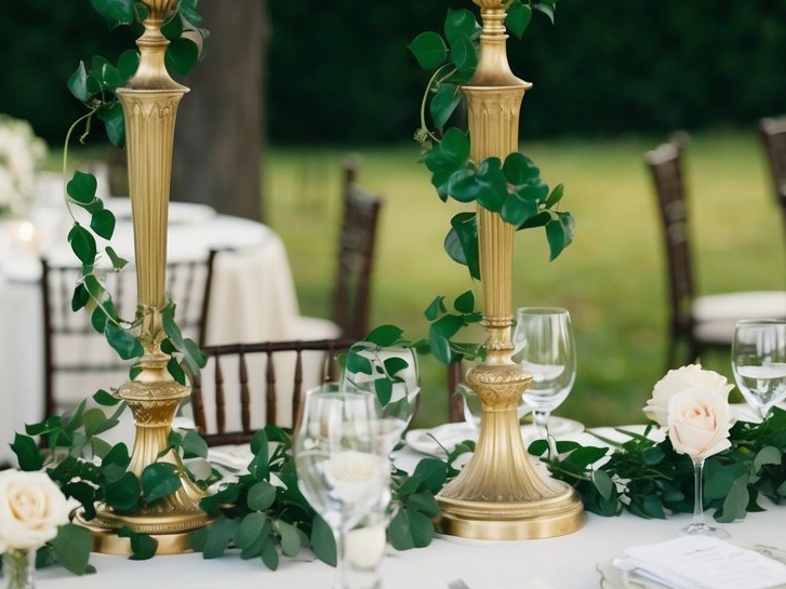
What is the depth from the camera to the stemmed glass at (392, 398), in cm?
518.4
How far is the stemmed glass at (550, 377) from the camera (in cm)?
558.2
